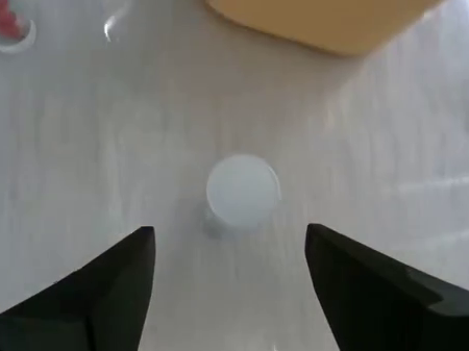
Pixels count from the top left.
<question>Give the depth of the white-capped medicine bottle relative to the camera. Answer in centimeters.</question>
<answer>11.2 cm</answer>
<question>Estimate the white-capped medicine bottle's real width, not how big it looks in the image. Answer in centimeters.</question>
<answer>2.5 cm</answer>
